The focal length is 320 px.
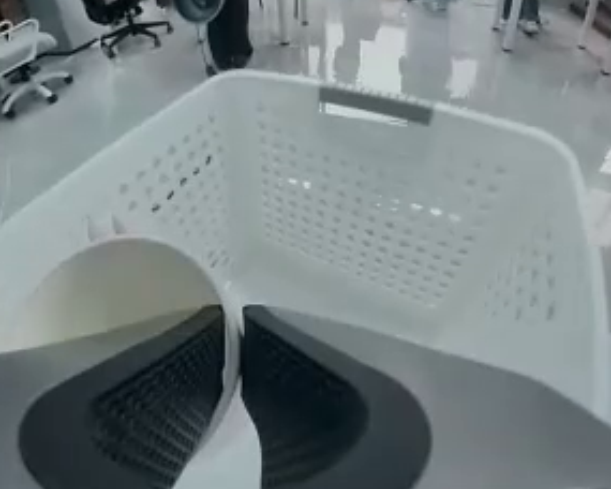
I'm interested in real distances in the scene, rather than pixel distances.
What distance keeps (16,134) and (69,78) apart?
66.1 cm

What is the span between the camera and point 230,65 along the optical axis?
1668mm

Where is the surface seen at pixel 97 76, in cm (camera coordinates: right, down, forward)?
(-144.0, -111.6, 174.0)

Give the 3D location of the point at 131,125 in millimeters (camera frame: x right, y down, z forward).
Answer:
(-846, -553, 1357)

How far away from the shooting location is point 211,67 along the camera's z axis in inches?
64.49

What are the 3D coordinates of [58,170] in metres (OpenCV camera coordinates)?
(-1.075, -0.271, 1.147)

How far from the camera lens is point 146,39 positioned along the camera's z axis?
2162 mm

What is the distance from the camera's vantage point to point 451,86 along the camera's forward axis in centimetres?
155.4

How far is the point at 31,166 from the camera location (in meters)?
1.158

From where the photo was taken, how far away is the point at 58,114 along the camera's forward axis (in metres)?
1.425

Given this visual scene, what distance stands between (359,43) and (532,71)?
1.141 meters

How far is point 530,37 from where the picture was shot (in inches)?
81.72

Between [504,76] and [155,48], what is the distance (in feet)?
8.091

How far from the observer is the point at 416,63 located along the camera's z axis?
173.8 cm

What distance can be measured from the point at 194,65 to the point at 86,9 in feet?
3.685

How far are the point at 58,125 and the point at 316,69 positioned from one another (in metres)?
1.517

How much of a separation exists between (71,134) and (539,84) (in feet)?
8.588

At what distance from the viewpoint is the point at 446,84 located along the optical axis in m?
1.574
